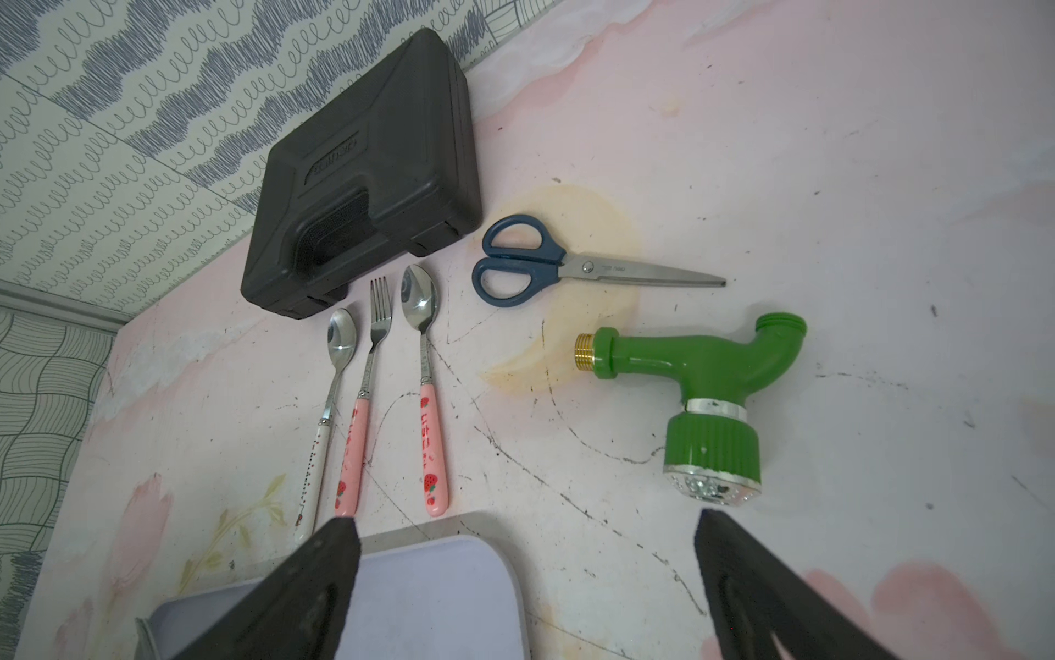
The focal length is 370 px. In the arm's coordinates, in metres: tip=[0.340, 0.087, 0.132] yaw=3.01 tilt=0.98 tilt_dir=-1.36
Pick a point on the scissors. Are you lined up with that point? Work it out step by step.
Scissors: pixel (544, 262)
Spot straight below the gripper: (627, 524)
Gap right in the image ≈ -0.038 m
Gap up in the image ≈ 0.151 m
Image right, in the arm's axes = (cos(yaw), sin(yaw)) = (cos(3.01), sin(3.01)) = (-0.991, 0.131)
Image up, in the arm's axes = (-sin(yaw), cos(yaw)) = (-0.131, -0.991)
Move = gap right × image right + gap up × image up = -0.038 × (-0.991, 0.131) + 0.151 × (-0.131, -0.991) = (0.018, -0.155) m
Goal = tip + move = (0.340, 0.087) + (0.018, -0.155) = (0.358, -0.068) m
Distance to move = √(0.018² + (-0.155)²) = 0.156 m
Lined up (within 0.02 m)? 0.156 ≥ 0.02, so no
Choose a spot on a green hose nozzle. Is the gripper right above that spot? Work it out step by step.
Green hose nozzle: pixel (720, 369)
Spot straight below the gripper: (627, 524)
Gap right in the image ≈ 0.056 m
Gap up in the image ≈ 0.061 m
Image right, in the arm's axes = (cos(yaw), sin(yaw)) = (cos(3.01), sin(3.01)) = (-0.991, 0.131)
Image up, in the arm's axes = (-sin(yaw), cos(yaw)) = (-0.131, -0.991)
Move = gap right × image right + gap up × image up = 0.056 × (-0.991, 0.131) + 0.061 × (-0.131, -0.991) = (-0.063, -0.053) m
Goal = tip + move = (0.340, 0.087) + (-0.063, -0.053) = (0.277, 0.034) m
Distance to move = √((-0.063)² + (-0.053)²) = 0.082 m
Lined up (within 0.02 m)? 0.082 ≥ 0.02, so no
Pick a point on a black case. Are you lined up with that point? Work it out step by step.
Black case: pixel (371, 180)
Spot straight below the gripper: (627, 524)
Gap right in the image ≈ -0.158 m
Gap up in the image ≈ 0.222 m
Image right, in the arm's axes = (cos(yaw), sin(yaw)) = (cos(3.01), sin(3.01)) = (-0.991, 0.131)
Image up, in the arm's axes = (-sin(yaw), cos(yaw)) = (-0.131, -0.991)
Move = gap right × image right + gap up × image up = -0.158 × (-0.991, 0.131) + 0.222 × (-0.131, -0.991) = (0.127, -0.241) m
Goal = tip + move = (0.340, 0.087) + (0.127, -0.241) = (0.467, -0.154) m
Distance to move = √(0.127² + (-0.241)²) = 0.272 m
Lined up (within 0.02 m)? 0.272 ≥ 0.02, so no
